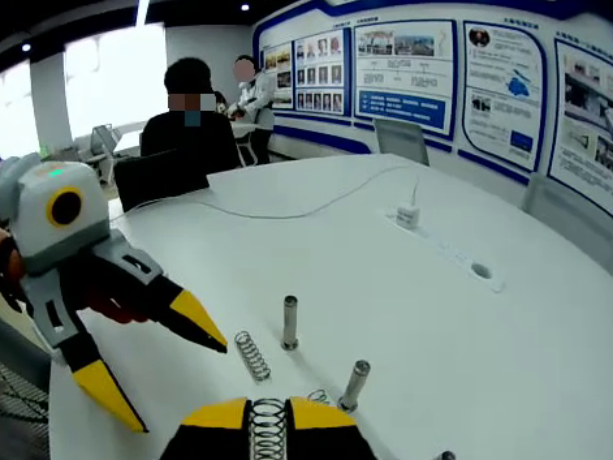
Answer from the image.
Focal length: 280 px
distance from camera to the point at column 283, row 106 (m)	3.97
the point at column 106, row 370 to the point at column 102, row 430 straight line (m)	0.11
nearest pick (the point at column 102, row 430, the point at column 186, row 103)	point at column 102, row 430
distance between the point at column 367, row 193 and the point at column 186, row 103 (m)	0.83
the point at column 106, row 370 z-depth (m)	0.10
nearer the camera, the point at column 385, row 340 or the point at column 445, row 77	point at column 385, row 340
the point at column 367, row 193 range from camera (m)	0.65
